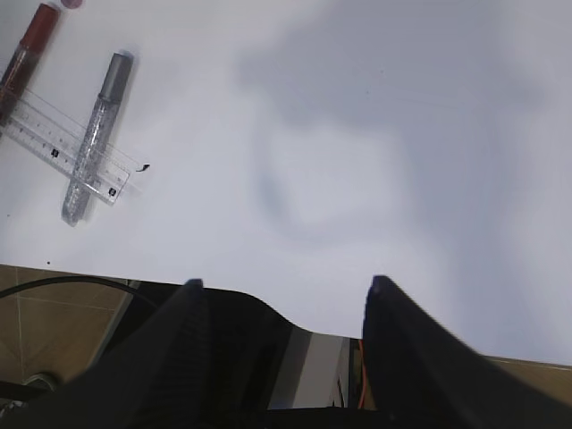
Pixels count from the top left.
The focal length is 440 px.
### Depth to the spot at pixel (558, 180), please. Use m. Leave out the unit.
0.279

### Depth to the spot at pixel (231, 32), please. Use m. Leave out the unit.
0.294

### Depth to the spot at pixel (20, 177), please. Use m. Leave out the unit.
0.338

